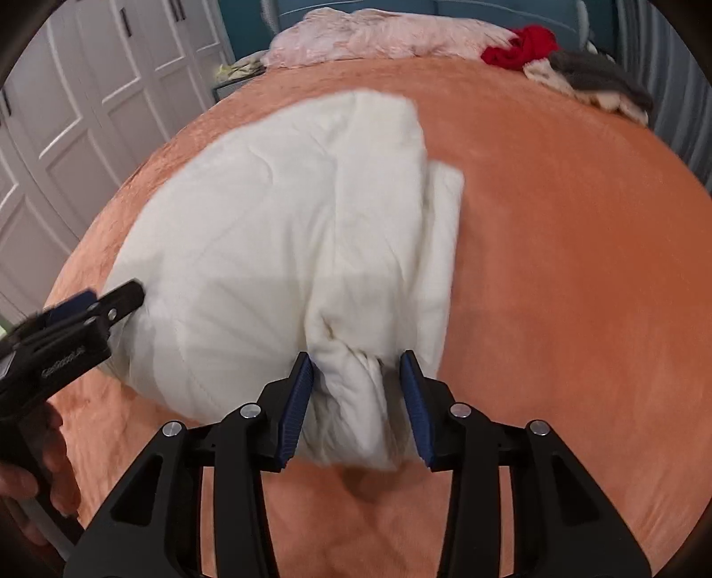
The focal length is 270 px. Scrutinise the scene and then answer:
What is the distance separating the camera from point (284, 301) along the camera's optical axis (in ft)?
0.395

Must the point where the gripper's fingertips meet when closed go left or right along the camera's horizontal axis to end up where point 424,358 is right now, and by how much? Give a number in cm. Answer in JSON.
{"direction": "right", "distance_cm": 3.0}

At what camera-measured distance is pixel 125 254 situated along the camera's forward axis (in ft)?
0.546

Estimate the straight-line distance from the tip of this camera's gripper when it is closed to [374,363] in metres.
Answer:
0.026

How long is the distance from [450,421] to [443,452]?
1.1cm

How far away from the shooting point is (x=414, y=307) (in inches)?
4.70

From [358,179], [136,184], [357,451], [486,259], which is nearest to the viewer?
[357,451]

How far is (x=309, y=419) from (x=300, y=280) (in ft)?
0.204

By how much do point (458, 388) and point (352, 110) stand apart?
0.214 metres

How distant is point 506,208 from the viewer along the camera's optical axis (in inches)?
8.73

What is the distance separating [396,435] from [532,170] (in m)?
0.319

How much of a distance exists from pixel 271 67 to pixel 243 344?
4.759 ft

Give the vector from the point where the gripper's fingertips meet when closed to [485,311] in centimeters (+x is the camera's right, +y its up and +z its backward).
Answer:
(8.6, 2.1, -3.9)

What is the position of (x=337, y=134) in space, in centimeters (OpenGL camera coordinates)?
(-1.3, 10.9, -17.1)

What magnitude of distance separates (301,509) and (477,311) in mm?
165

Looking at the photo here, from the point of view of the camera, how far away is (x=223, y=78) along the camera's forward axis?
1.240m

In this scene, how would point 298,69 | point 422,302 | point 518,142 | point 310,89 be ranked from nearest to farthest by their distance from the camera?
point 422,302 < point 518,142 < point 310,89 < point 298,69

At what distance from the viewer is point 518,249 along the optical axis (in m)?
0.193

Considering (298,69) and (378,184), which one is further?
(298,69)

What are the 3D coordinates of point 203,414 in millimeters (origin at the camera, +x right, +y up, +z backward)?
(-74, -62, -109)

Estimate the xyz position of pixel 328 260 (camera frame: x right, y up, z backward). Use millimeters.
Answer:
(-13, 13, -125)

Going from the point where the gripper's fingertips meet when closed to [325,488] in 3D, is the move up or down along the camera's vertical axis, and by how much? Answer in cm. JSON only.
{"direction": "down", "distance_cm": 7.2}

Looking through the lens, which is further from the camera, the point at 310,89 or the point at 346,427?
the point at 310,89

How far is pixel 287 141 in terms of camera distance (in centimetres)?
17.9

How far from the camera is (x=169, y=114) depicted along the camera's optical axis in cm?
100.7

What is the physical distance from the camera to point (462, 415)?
2.74 inches

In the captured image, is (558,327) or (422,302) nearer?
(422,302)
